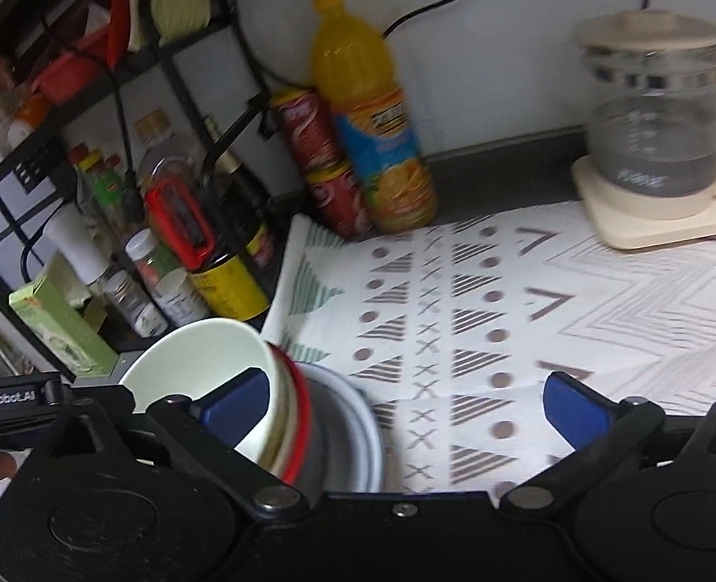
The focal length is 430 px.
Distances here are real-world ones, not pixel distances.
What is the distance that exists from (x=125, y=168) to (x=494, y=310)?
1.860 feet

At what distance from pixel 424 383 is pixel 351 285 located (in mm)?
164

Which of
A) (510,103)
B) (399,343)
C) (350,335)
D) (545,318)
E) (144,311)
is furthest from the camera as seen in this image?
(144,311)

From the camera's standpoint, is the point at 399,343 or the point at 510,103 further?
the point at 510,103

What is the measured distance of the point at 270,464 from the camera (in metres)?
0.213

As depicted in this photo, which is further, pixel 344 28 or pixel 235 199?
pixel 235 199

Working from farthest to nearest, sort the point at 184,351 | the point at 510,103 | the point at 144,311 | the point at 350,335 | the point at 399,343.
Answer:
the point at 144,311
the point at 510,103
the point at 350,335
the point at 399,343
the point at 184,351

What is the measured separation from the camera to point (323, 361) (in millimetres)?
417

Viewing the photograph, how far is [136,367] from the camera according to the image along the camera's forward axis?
0.295 meters

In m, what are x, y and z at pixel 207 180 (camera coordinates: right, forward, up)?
(-0.137, 0.362, 0.096)

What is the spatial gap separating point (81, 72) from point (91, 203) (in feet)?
0.788

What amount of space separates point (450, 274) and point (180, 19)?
0.379m

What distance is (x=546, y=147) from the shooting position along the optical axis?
1.585 ft

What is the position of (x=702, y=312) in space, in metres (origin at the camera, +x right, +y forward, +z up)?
(0.290, 0.281, -0.023)

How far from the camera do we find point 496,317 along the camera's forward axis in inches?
14.76

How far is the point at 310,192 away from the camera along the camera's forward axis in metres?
0.528

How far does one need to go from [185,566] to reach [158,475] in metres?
0.021

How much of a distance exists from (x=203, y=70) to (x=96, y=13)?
0.573 feet

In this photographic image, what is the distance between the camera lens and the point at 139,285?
1.732ft

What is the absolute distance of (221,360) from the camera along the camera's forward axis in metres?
0.301

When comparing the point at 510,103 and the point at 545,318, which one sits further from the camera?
the point at 510,103

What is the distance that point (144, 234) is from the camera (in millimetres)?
467

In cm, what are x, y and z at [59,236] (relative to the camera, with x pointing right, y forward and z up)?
(-39.1, 46.1, 6.4)
